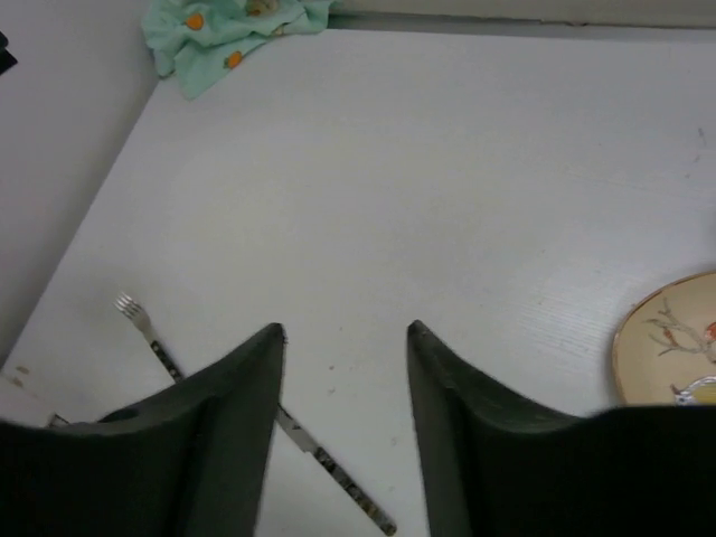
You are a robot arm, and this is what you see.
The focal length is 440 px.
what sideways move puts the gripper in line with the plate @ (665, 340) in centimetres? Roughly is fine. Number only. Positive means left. -29
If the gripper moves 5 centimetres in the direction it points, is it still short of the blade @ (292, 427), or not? Yes.
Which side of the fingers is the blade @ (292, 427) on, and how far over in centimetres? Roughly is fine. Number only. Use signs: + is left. 7
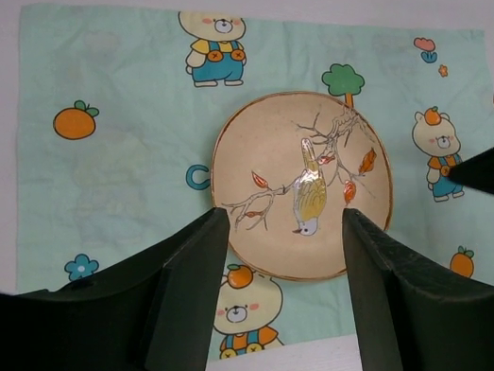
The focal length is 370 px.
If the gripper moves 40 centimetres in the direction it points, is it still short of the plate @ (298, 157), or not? No.
